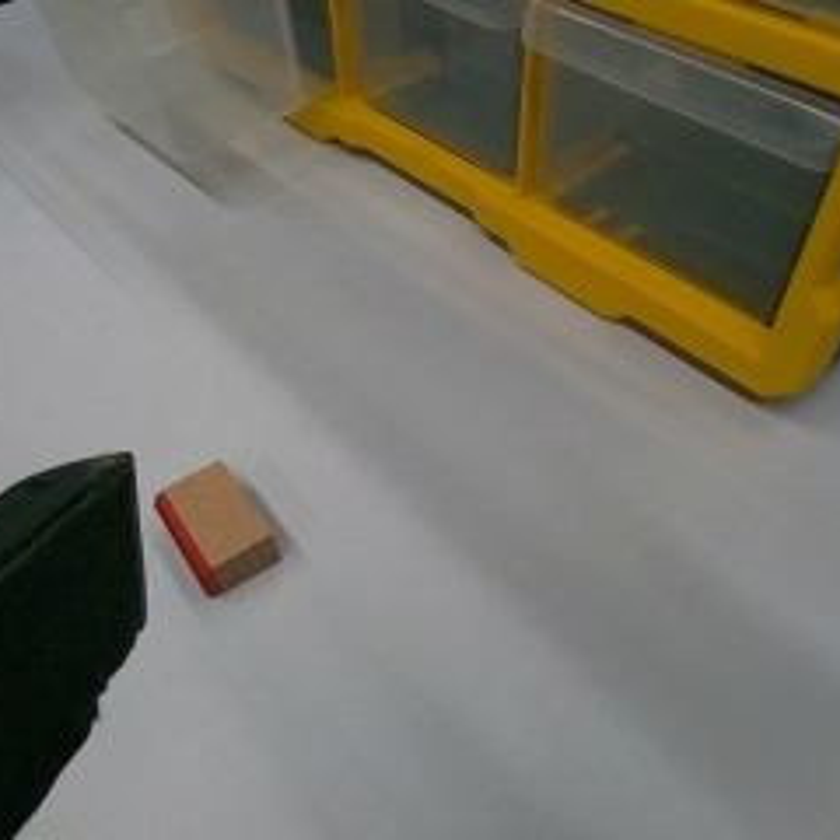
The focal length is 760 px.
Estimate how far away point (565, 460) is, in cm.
25.8
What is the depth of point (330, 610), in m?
0.226
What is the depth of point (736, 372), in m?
0.264
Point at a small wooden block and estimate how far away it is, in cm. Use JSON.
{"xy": [208, 512], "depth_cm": 23.0}
